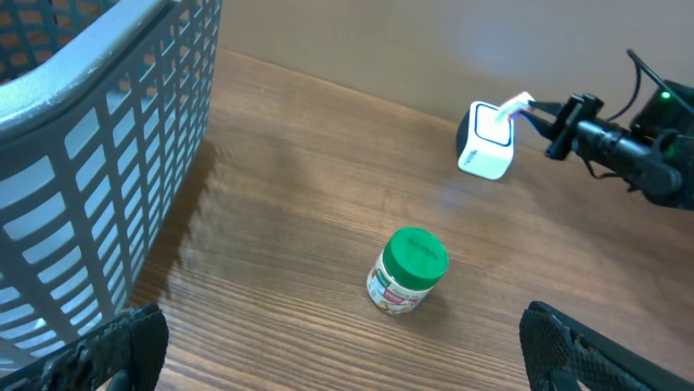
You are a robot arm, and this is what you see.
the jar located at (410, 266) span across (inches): 2.4
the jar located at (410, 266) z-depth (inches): 14.0
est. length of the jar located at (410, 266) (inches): 4.0
